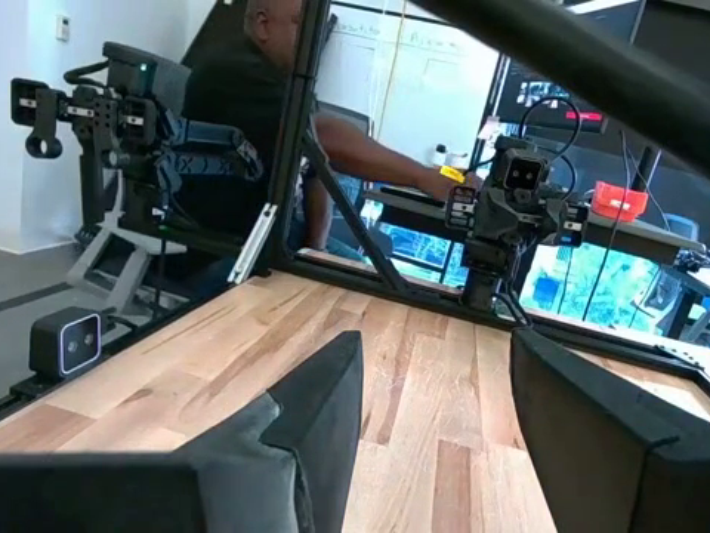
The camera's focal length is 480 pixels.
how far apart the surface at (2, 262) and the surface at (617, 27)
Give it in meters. 2.852m
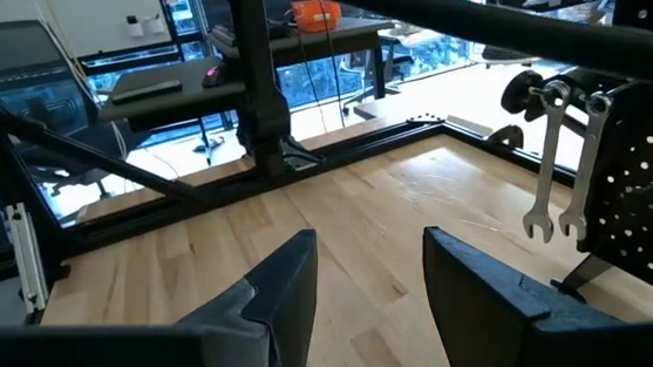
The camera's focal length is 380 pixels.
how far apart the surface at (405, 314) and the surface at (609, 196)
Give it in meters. 0.237m
